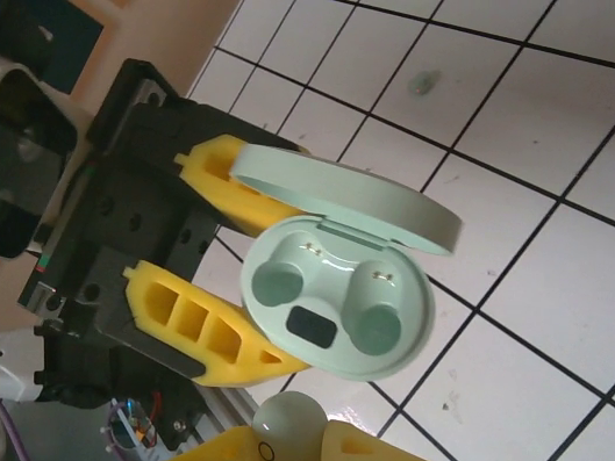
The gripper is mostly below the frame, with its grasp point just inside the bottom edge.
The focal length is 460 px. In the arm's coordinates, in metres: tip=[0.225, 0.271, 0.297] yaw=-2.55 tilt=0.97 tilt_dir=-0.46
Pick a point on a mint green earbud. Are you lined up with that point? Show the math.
Mint green earbud: at (292, 444)
Where the gripper would land if lowered straight down: (535, 441)
Error right in the picture ≈ 0.007 m, ignoring height (the point only appears left of the landing spot because of the viewpoint)
Error up in the picture ≈ 0.001 m
Picture right, in the arm's axes = (cos(yaw), sin(yaw)) = (cos(-2.55), sin(-2.55)) = (-0.830, -0.558)
Picture up, in the arm's axes = (-sin(yaw), cos(yaw)) = (0.558, -0.830)
Move = error right × picture right + error up × picture up = 0.007 × (-0.830, -0.558) + 0.001 × (0.558, -0.830) = (-0.005, -0.005) m
Target = tip + move = (0.225, 0.271) + (-0.005, -0.005) = (0.220, 0.266) m
Length of the move = √((-0.005)² + (-0.005)²) = 0.007 m
Lined up (within 0.02 m)? 0.007 < 0.02, so yes
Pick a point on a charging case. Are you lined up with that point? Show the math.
Charging case: at (337, 300)
Where the gripper would land if lowered straight down: (535, 441)
Error right in the picture ≈ -0.002 m
Error up in the picture ≈ 0.039 m
Picture right, in the arm's axes = (cos(yaw), sin(yaw)) = (cos(-2.55), sin(-2.55)) = (-0.830, -0.558)
Picture up, in the arm's axes = (-sin(yaw), cos(yaw)) = (0.558, -0.830)
Move = error right × picture right + error up × picture up = -0.002 × (-0.830, -0.558) + 0.039 × (0.558, -0.830) = (0.023, -0.031) m
Target = tip + move = (0.225, 0.271) + (0.023, -0.031) = (0.248, 0.240) m
Length of the move = √(0.023² + (-0.031)²) = 0.039 m
Lined up (within 0.02 m)? 0.039 ≥ 0.02, so no
